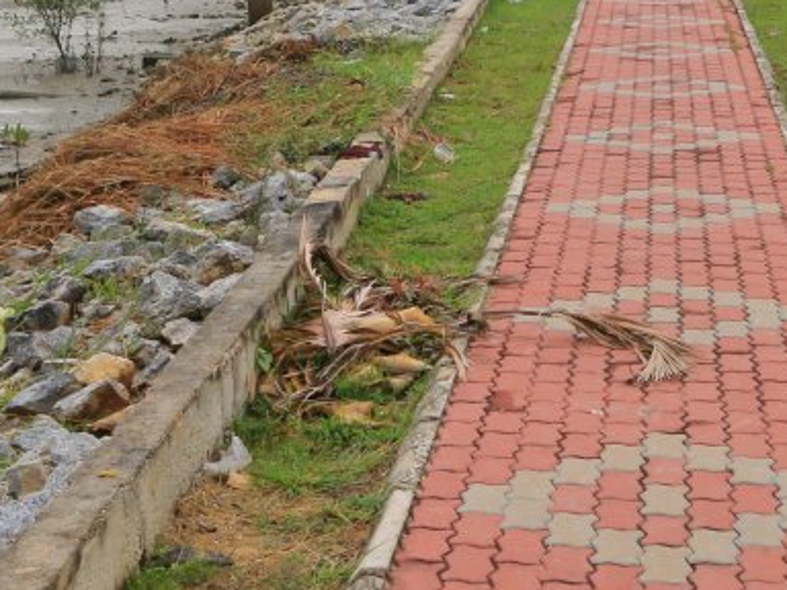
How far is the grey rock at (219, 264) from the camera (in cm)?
748.4
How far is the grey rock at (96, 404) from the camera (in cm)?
580.1
